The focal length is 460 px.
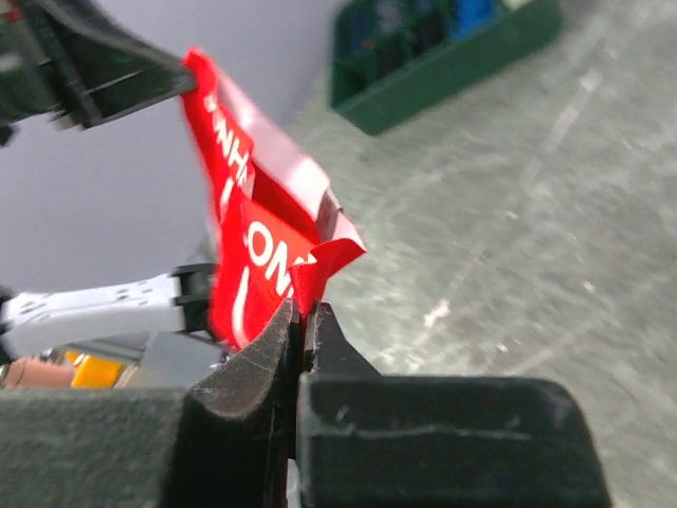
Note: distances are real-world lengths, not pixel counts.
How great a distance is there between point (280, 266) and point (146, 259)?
0.737m

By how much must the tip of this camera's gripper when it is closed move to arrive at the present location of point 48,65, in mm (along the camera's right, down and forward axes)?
(-195, -151, 165)

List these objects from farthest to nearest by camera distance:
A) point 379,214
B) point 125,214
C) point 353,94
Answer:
point 125,214, point 353,94, point 379,214

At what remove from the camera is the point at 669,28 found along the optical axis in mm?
453

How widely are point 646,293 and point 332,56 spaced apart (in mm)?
525

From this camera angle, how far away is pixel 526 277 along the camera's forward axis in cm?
45.4

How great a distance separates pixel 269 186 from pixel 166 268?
715mm

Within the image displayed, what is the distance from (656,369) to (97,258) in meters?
0.804

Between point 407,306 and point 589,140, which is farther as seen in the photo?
point 407,306

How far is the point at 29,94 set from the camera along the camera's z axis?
0.323 meters

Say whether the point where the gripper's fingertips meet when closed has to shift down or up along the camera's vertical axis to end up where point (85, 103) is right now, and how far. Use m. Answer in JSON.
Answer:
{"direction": "up", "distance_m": 0.128}

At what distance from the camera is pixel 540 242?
18.05 inches

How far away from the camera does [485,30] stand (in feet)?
1.677

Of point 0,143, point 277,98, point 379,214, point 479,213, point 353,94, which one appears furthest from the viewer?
point 277,98

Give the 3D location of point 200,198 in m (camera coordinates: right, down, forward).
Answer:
(-0.259, -0.104, 0.852)

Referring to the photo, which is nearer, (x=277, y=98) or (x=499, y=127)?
(x=499, y=127)

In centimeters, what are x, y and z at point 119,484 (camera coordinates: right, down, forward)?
(-1.4, 1.5, 2.9)

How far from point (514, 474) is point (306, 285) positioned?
0.118m

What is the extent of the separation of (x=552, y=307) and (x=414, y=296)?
15.3 centimetres

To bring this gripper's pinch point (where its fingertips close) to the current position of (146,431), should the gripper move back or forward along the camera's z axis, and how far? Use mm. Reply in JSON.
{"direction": "back", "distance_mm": 117}

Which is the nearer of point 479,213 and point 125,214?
point 479,213

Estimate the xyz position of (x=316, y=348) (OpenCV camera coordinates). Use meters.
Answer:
(-0.005, 0.020, 0.099)

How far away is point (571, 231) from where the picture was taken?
0.442 meters

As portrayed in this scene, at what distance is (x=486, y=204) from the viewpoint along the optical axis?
0.516 m

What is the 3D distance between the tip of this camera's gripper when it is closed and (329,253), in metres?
0.020

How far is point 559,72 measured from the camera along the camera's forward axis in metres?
0.517

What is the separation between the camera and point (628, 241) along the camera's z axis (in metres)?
0.406
